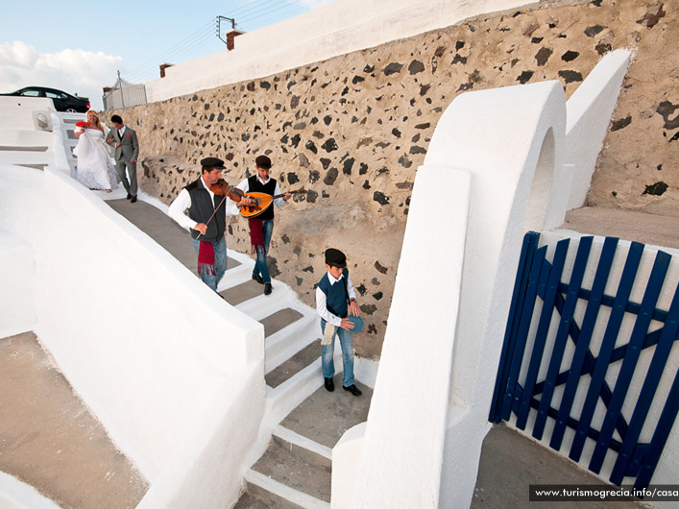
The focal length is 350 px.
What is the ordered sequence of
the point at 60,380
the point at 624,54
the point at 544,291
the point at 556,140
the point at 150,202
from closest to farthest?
the point at 556,140, the point at 544,291, the point at 624,54, the point at 60,380, the point at 150,202

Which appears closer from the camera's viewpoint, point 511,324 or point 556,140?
point 556,140

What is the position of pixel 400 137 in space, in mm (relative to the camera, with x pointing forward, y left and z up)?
(4843, -836, 1600)

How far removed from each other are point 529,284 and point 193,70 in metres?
8.60

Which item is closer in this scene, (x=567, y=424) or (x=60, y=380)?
(x=567, y=424)

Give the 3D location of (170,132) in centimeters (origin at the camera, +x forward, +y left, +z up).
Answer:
(869, 419, 304)

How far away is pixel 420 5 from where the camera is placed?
4732 millimetres

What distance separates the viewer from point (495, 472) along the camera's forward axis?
2.73 meters

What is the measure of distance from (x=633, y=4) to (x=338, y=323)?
416 centimetres

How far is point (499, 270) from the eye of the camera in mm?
1829

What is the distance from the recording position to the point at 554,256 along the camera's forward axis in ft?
8.74

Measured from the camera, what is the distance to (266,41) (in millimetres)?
6589

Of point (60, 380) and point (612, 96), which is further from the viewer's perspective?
point (60, 380)

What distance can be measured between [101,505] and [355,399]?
2.87 metres

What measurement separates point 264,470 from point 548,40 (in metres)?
5.24

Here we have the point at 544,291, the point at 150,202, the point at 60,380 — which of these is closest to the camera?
the point at 544,291

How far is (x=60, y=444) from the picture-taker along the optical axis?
4346 mm

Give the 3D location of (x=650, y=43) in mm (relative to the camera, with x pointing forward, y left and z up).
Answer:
(3378, -2939, 1996)

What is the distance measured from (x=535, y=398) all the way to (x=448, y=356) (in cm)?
186

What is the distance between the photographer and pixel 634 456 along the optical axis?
2483 mm

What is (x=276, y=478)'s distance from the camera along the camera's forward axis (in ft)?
10.3

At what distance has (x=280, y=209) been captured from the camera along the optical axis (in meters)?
5.87

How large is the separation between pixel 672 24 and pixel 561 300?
2.83 metres
